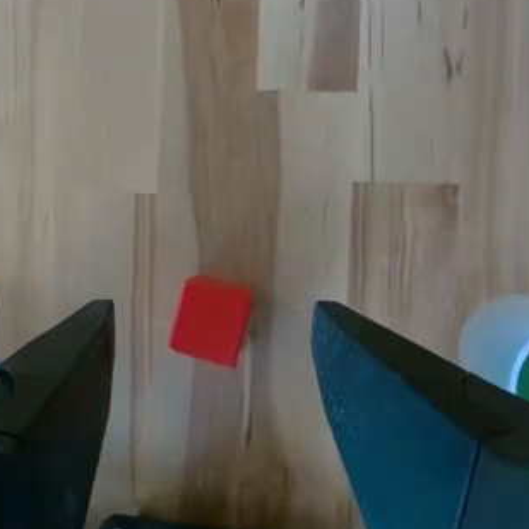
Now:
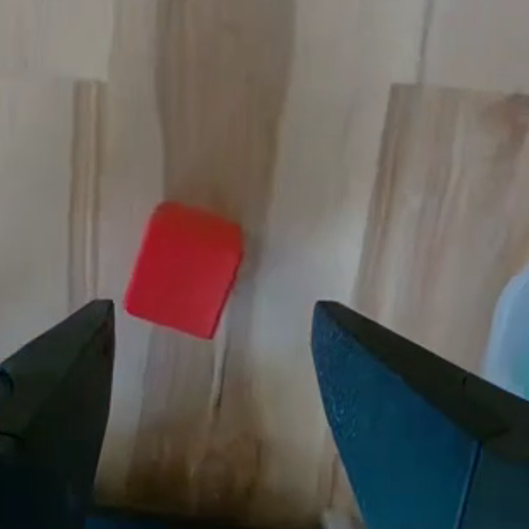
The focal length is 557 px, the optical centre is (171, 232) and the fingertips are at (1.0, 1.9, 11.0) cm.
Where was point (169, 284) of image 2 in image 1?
[201, 326]
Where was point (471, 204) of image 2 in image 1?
[426, 263]
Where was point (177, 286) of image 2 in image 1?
[206, 328]
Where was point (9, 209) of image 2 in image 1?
[89, 284]
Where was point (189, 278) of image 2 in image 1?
[214, 321]
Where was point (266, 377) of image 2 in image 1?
[286, 412]
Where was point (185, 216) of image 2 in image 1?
[212, 281]
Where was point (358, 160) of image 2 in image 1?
[336, 235]
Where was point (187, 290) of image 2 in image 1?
[214, 330]
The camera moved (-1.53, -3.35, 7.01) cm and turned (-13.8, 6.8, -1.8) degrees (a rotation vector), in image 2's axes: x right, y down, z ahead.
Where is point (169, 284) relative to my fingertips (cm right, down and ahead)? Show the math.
Match in image 1: (201, 326)
Lens distortion: small
With the camera's turn undone = (201, 326) rotated by (13.8, -6.8, 1.8) degrees = (134, 191)
Disparity in y = 191 - 284 = -93 px
Pixels from centre = 191 - 232 = -41 px
Depth = (focal length · move down - pixels from centre · move ahead) / disparity = (557 · (-3.35) - (-41) · 7.01) / (-93) = (-1865.95 - (-287.41)) / (-93) = -1578.54 / (-93) = 17.0 cm
Right of the camera = (x - centre x) · depth / focal length = (169 - 171) · 17.0 / 557 = -0.1 cm
Down from the camera = (y - centre y) · depth / focal length = (284 - 232) · 17.0 / 557 = 1.6 cm
From the fingertips = (right, down, depth) - fingertips = (-0.1, 1.6, 17.0) - (1.0, 1.9, 11.0) = (-1.1, -0.3, 6.0) cm
Is that point where the fingertips would close? no
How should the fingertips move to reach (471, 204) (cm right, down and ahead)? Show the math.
Match in image 1: (426, 263)
Lens distortion: small
With the camera's turn undone = (426, 263) rotated by (13.8, -6.8, 1.8) degrees = (354, 136)
Disparity in x = 354 - 471 = -117 px
Pixels from centre = 354 - 171 = 183 px
Depth = (focal length · move right - pixels from centre · move ahead) / disparity = (557 · (-1.53) - 183 · 7.01) / (-117) = (-852.21 - 1282.83) / (-117) = -2135.04 / (-117) = 18.2 cm
Right of the camera = (x - centre x) · depth / focal length = (471 - 171) · 18.2 / 557 = 9.8 cm
Down from the camera = (y - centre y) · depth / focal length = (204 - 232) · 18.2 / 557 = -0.9 cm
From the fingertips = (right, down, depth) - fingertips = (9.8, -0.9, 18.2) - (1.0, 1.9, 11.0) = (8.8, -2.8, 7.2) cm
Is that point where the fingertips would close? no
